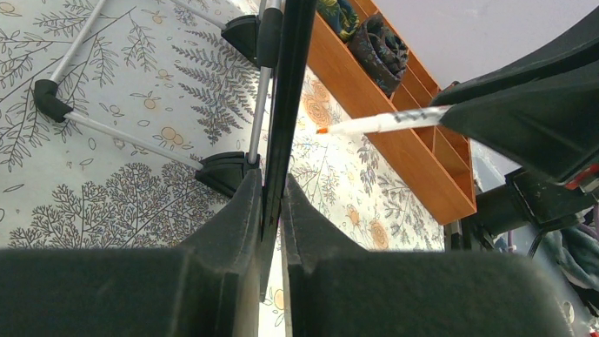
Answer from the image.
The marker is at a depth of 21.5 cm.
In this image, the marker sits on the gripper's right.
